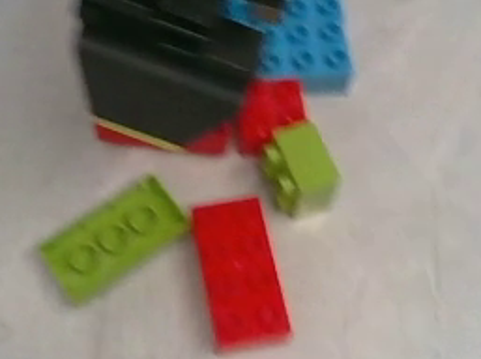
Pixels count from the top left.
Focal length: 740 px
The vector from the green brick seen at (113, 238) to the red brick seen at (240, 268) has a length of 60 millimeters.
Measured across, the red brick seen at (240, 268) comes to 32 millimeters.
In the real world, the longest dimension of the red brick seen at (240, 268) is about 64 millimeters.
